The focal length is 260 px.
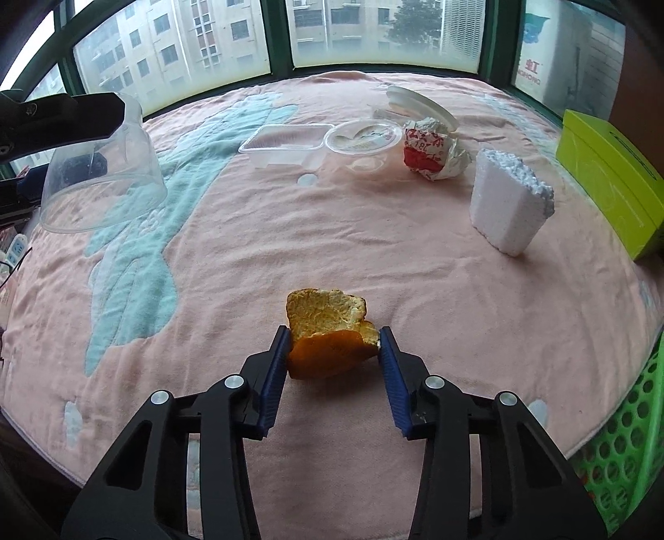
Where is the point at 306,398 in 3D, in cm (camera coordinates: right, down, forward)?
(-1.3, 6.4, 11.5)

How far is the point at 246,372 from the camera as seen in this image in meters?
0.08

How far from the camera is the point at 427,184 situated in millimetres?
207

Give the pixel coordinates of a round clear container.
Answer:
[363, 139]

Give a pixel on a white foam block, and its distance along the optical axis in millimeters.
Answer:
(506, 204), 132 millimeters

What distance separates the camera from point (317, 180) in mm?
217

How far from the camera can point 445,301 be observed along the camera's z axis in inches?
5.54

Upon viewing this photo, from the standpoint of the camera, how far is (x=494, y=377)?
0.361 ft

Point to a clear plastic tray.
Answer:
(286, 141)

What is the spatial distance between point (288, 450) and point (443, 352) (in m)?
0.09

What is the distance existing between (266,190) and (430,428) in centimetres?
21.3

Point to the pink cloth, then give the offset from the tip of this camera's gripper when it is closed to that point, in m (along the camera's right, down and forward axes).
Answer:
(291, 249), offset (-0.030, -0.049, 0.043)

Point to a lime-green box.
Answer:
(610,175)

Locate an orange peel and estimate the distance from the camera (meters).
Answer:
(328, 332), 0.109 meters

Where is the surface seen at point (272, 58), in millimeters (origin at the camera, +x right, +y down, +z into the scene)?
(-149, -507, 451)

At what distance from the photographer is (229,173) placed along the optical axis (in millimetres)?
242

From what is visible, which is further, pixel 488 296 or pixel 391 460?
pixel 488 296

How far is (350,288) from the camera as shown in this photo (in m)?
0.15

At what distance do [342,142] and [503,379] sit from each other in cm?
21.5

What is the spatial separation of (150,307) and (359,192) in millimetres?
188

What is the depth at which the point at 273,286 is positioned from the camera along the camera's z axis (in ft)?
0.51

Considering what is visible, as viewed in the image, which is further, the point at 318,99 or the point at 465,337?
the point at 318,99

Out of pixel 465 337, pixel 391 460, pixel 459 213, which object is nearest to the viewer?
pixel 391 460
